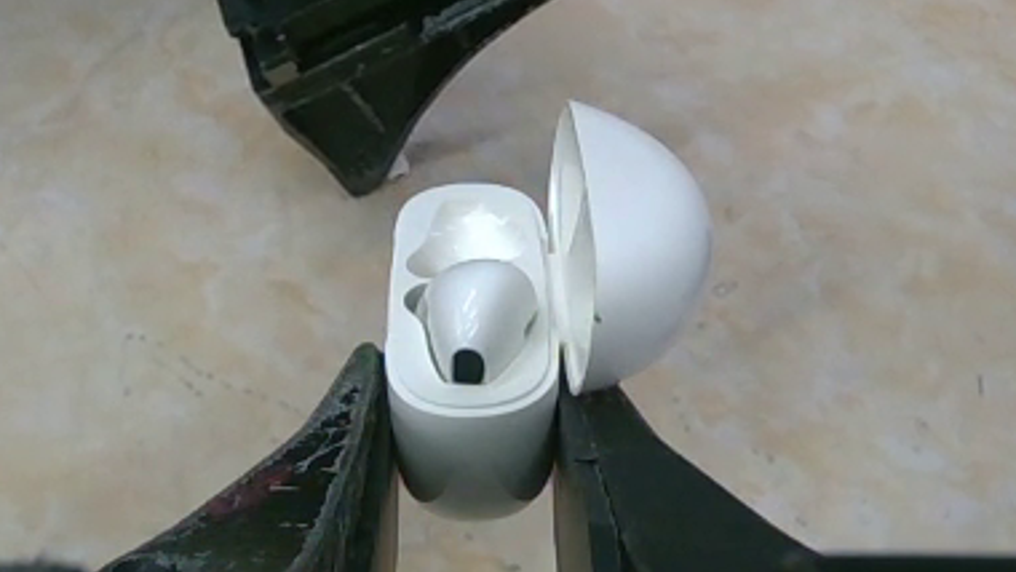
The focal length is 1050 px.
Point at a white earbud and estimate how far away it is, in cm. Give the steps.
Location: (477, 311)
Edge pixels: (465, 264), (499, 374)
Size in the image = sqrt((499 - 465)**2 + (374 - 264)**2) = 115 px
Actual size ~ 1.4 cm
Depth = focal length * actual size / size in the image = 1050 * 1.4 / 115 = 12.8 cm
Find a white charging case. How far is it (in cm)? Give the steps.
Location: (613, 257)
Edge pixels: (394, 438), (656, 142)
Size in the image = sqrt((656 - 394)**2 + (438 - 142)**2) = 395 px
Actual size ~ 4.7 cm
Depth = focal length * actual size / size in the image = 1050 * 4.7 / 395 = 12.5 cm
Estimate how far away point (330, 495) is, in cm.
9.2
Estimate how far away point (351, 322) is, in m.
0.34
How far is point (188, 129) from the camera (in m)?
0.40
